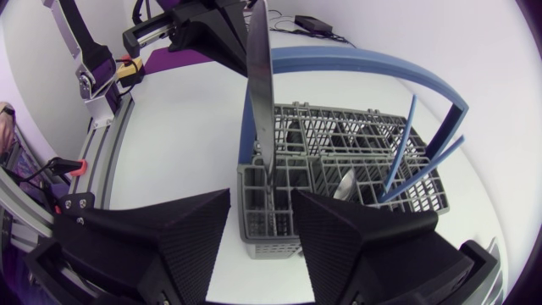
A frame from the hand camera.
Query: the spot at pixel (332,283) vs the spot at pixel (152,146), which is further away
Result: spot at pixel (152,146)
Query: For the log: distance between the spot at pixel (384,82) and the spot at pixel (152,146)? Give it in centimeters.
Result: 71.1
Query: How far is the spot at pixel (196,69) from me, looking through this camera? Give it in centimeters.
Result: 51.6
